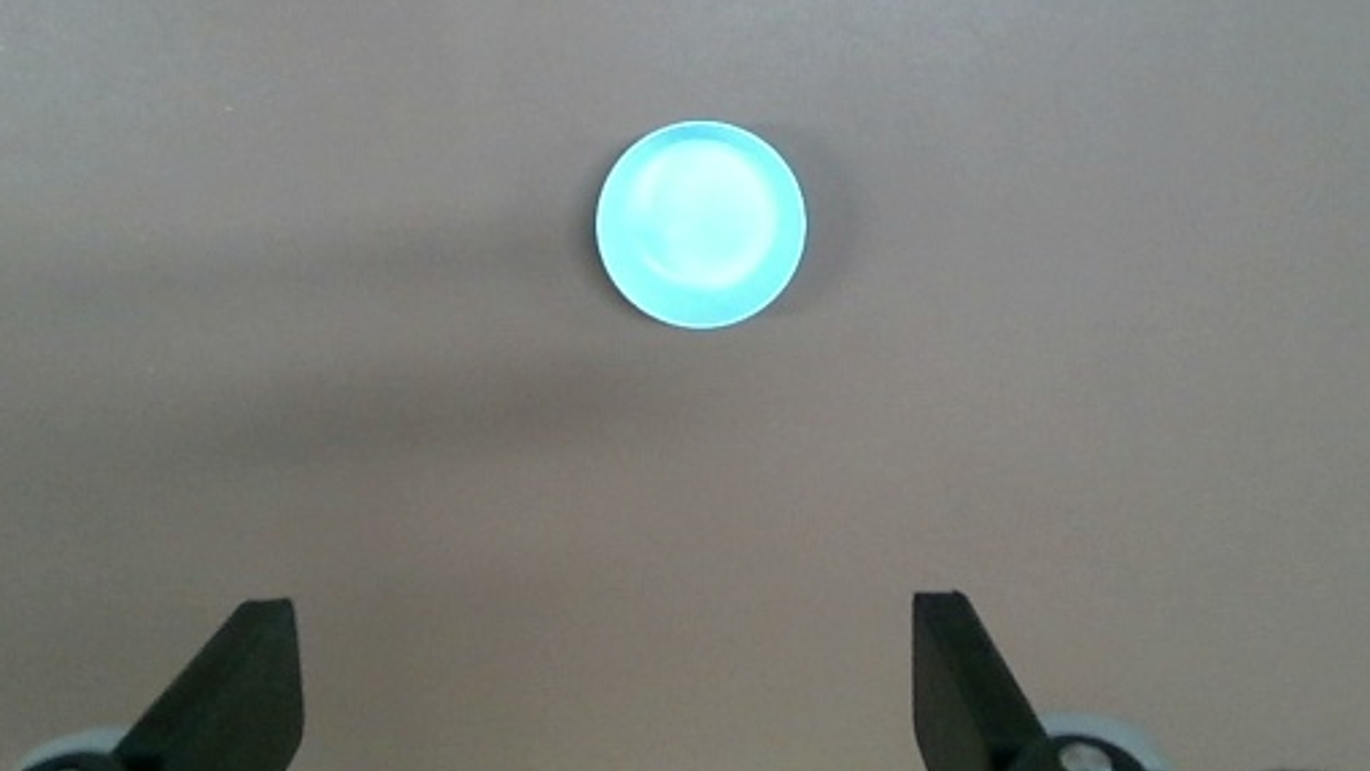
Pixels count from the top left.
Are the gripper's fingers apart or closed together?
The gripper's fingers are wide apart.
Any idea how wide the blue bowl @ (702, 225) is? A rough figure will do.
13 centimeters
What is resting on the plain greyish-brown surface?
A light blue round dish
Let me know the depth of the blue bowl @ (702, 225). A rough figure will do.
64 centimeters
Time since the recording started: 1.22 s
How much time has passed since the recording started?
1.22 seconds have passed since the recording started.
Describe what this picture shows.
A round, light blue dish sits on a plain greyish-brown surface, with two dark gripper fingers at the bottom edge of the view.
